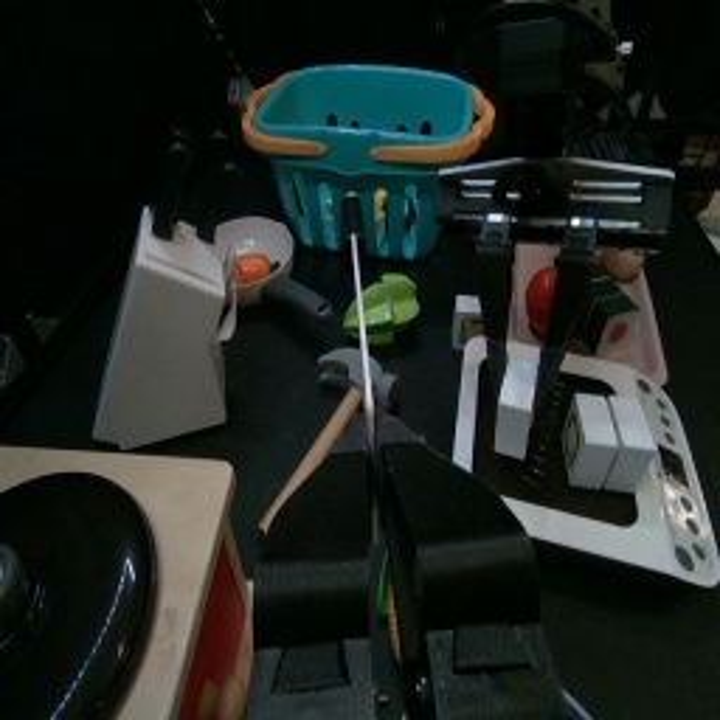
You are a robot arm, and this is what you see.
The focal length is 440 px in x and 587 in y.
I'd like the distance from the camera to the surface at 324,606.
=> 0.067m
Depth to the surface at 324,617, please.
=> 0.067m
